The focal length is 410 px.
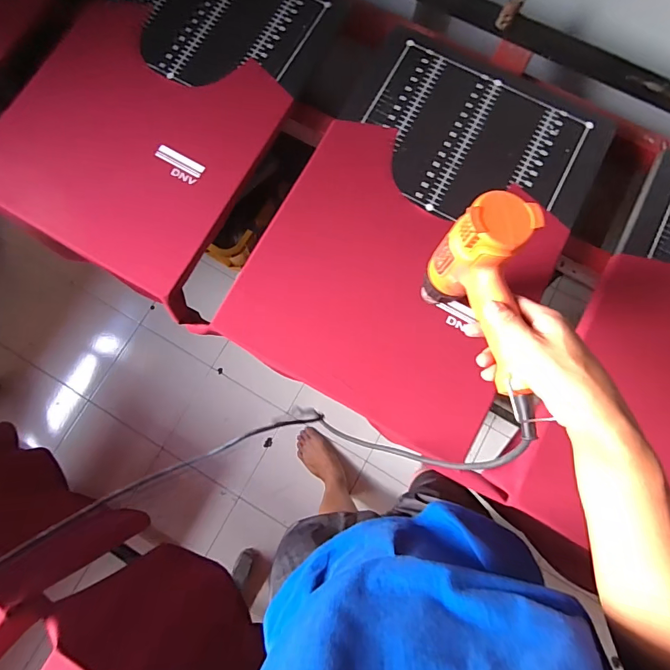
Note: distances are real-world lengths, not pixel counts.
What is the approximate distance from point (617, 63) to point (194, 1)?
0.729m

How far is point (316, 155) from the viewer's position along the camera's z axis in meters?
0.630

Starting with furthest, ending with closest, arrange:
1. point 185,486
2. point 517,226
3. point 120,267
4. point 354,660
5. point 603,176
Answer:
point 185,486 → point 603,176 → point 120,267 → point 517,226 → point 354,660

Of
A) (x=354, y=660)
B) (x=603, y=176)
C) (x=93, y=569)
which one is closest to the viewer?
(x=354, y=660)

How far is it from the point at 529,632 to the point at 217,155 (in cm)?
67.7

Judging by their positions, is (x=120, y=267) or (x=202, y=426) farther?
(x=202, y=426)

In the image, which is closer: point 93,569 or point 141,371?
point 93,569

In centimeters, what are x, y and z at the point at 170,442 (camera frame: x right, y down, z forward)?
(-59.4, 37.3, 147.5)

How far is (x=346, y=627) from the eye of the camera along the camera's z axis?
1.203ft

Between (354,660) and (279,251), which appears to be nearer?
(354,660)

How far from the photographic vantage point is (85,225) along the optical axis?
23.32 inches

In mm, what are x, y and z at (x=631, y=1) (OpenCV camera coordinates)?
(499, -568, 662)

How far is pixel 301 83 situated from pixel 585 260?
575 millimetres

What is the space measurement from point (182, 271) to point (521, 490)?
57.2cm

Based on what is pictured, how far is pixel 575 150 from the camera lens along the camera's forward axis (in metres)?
0.645

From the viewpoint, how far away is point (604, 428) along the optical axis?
0.326m

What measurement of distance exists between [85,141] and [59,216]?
0.431 ft

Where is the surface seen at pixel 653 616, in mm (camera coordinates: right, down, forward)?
(233, 203, 336)

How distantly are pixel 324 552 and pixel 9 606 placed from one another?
0.430 meters

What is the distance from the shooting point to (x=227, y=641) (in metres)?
0.706

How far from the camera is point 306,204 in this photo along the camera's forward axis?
2.050ft

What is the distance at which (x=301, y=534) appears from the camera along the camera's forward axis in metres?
0.713

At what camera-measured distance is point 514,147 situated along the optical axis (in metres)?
0.638
